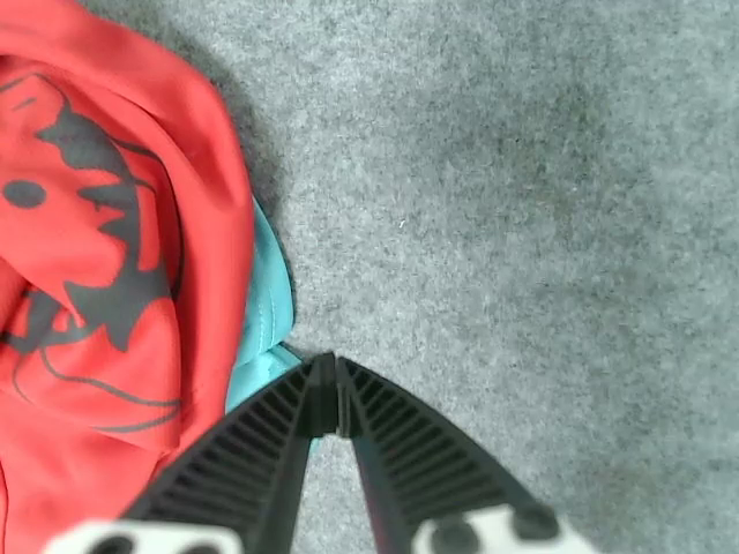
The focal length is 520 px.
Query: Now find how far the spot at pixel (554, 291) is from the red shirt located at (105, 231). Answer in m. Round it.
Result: 0.18 metres
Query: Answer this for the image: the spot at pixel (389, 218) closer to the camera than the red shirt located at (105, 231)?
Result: No
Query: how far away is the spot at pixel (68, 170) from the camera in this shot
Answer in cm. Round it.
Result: It's about 17 centimetres away.
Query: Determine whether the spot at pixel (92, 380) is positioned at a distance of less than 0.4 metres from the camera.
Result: Yes
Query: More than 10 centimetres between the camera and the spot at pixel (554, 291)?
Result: Yes
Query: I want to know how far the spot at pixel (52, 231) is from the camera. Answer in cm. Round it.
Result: Around 16 centimetres.
